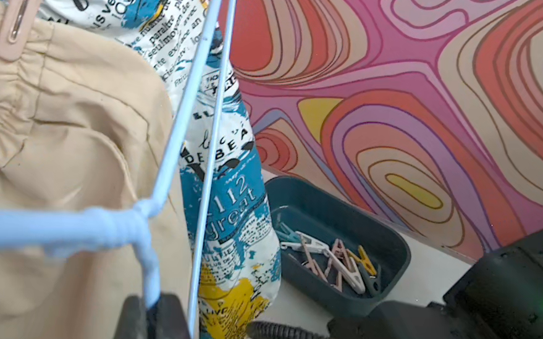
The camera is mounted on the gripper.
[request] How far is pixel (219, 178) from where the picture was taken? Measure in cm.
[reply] The camera sees pixel (219, 178) at a depth of 37.9 cm.
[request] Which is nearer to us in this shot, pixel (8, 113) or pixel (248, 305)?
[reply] Comparing pixel (8, 113) with pixel (248, 305), the nearer to the camera is pixel (8, 113).
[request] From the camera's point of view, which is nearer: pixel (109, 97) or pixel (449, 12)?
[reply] Between pixel (109, 97) and pixel (449, 12), the one closer to the camera is pixel (109, 97).
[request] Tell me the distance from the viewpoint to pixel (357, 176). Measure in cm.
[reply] The picture puts pixel (357, 176) at a depth of 92.1 cm.
